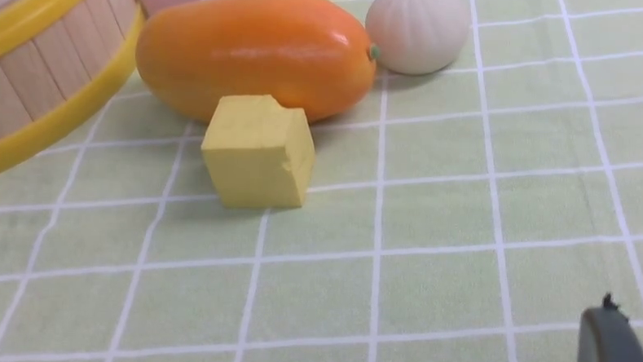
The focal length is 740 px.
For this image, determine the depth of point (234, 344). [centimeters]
The camera is 27.2 centimeters from point (234, 344).
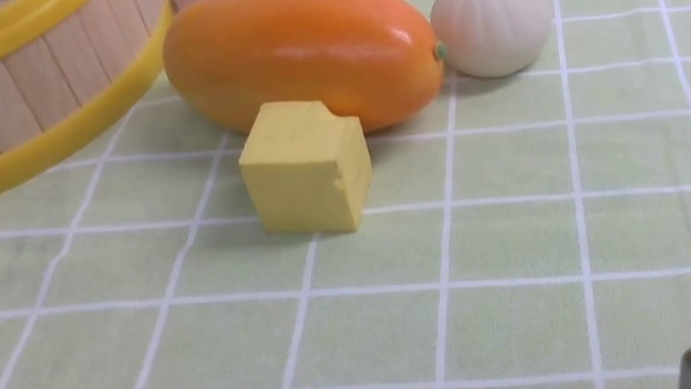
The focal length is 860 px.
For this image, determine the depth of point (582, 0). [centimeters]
The camera is 39.9 centimeters from point (582, 0).
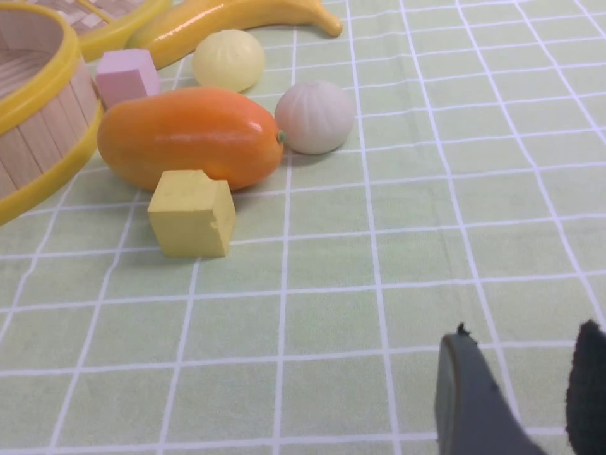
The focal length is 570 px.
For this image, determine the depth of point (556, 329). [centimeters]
The camera is 25.8 centimeters from point (556, 329).
